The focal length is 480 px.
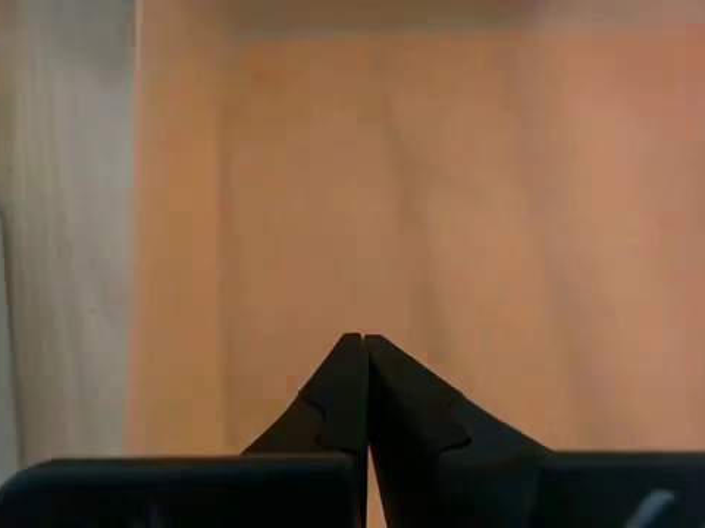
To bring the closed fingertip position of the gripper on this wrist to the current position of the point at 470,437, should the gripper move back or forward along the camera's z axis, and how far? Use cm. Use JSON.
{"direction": "back", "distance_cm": 4.7}

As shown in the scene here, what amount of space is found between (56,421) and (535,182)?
188mm

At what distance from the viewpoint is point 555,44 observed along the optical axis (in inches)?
7.89

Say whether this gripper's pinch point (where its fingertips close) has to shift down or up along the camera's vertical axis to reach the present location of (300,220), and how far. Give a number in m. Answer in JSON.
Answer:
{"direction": "up", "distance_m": 0.036}

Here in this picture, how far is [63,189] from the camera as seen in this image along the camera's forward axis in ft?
0.54

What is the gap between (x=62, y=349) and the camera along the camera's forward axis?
15.1 centimetres

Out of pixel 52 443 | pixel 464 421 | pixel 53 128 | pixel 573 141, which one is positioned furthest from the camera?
pixel 573 141

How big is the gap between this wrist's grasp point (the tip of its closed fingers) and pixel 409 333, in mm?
59

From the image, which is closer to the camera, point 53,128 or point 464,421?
point 464,421

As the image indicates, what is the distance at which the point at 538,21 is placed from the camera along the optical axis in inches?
7.87

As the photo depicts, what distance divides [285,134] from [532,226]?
0.10 meters

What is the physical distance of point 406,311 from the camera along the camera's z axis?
167mm

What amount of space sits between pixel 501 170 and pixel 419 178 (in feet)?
0.10

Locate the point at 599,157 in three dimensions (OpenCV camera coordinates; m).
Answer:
(0.095, -0.041, 0.190)

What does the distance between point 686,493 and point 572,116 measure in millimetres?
183

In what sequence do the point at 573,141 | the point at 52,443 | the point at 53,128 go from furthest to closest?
the point at 573,141
the point at 53,128
the point at 52,443

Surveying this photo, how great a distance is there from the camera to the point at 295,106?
7.16 inches

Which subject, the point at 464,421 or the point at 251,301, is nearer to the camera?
the point at 464,421

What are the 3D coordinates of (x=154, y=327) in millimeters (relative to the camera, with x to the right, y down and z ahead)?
(-67, 22, 156)

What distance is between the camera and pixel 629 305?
6.96 inches

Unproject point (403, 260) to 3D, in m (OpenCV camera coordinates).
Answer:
(0.018, -0.001, 0.172)

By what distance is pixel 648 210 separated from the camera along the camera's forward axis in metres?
0.19

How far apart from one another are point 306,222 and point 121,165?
0.235 feet

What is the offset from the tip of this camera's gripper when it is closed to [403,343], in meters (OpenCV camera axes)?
(0.016, 0.007, 0.055)

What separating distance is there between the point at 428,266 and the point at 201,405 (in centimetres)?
9.1

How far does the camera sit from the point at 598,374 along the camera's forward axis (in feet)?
0.56
